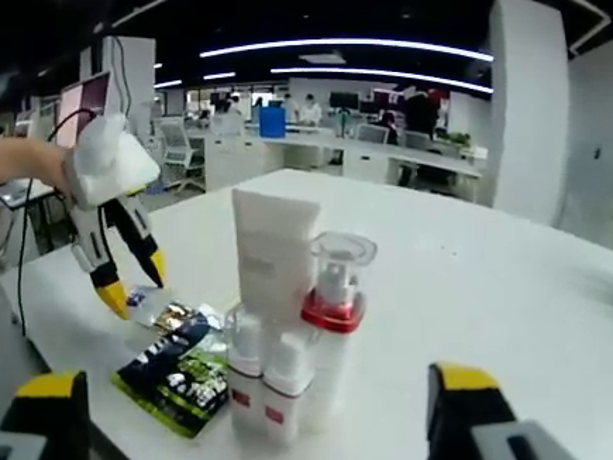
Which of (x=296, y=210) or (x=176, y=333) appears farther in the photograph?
(x=176, y=333)

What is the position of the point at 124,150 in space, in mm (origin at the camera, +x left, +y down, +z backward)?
(150, -69, -208)

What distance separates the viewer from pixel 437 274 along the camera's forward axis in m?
0.490

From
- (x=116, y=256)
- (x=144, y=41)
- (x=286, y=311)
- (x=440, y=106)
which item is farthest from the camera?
(x=440, y=106)

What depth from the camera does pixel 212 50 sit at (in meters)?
4.495

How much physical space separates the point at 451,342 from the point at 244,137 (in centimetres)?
281.8

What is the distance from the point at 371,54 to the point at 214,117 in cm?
348.6

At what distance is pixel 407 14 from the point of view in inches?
119.68

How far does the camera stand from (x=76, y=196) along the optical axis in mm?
208

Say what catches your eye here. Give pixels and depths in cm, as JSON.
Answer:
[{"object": "upright bottles", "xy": [286, 311], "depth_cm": 18.5}]

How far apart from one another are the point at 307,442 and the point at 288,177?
102.5cm

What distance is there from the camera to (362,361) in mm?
293

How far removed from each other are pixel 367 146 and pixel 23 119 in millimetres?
2849

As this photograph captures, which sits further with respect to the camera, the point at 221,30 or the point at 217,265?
the point at 221,30

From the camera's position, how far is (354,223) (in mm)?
697

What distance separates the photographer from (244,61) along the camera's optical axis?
15.988ft

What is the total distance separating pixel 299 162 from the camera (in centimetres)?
343.9

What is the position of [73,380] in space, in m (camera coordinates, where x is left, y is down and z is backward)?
(0.080, 0.054, -0.070)
